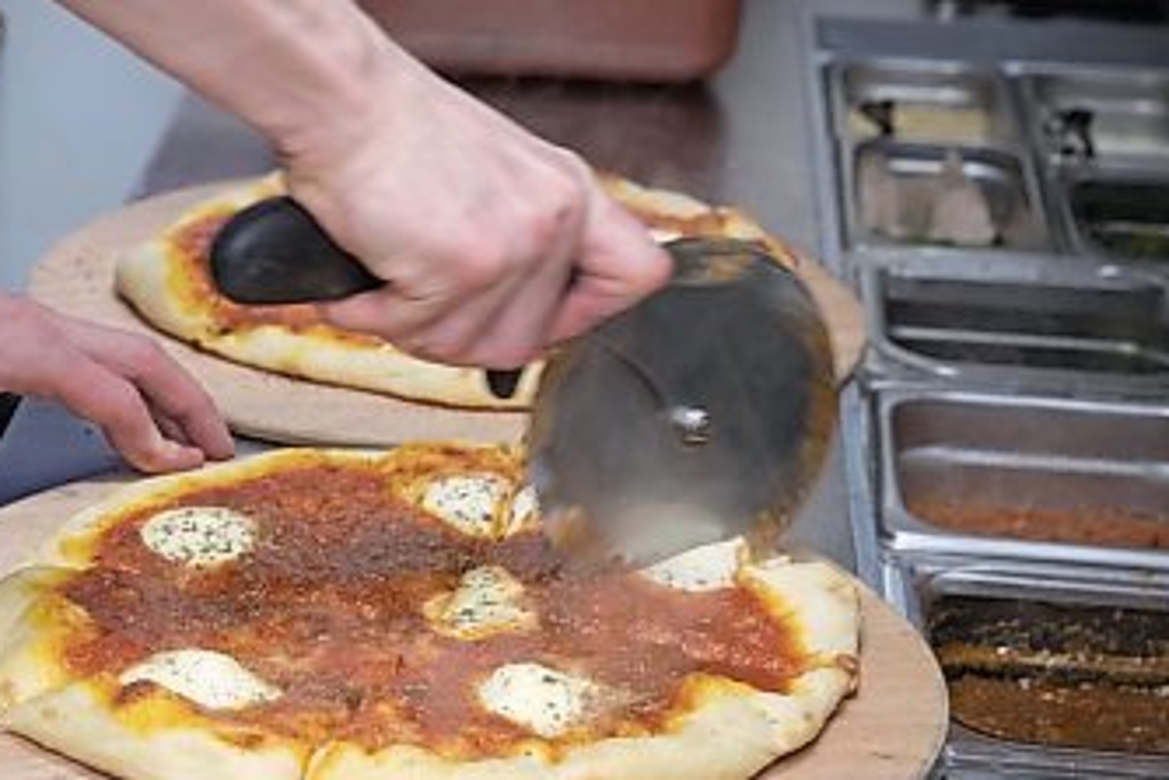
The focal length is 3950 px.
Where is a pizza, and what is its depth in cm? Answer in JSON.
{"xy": [404, 648], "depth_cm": 136.0}
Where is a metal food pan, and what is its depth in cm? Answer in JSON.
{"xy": [1034, 323], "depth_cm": 181.6}
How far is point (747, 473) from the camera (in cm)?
136.2
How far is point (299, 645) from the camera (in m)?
1.361
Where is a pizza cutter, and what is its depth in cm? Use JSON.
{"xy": [631, 393], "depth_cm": 134.2}
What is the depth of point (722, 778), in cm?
127.6
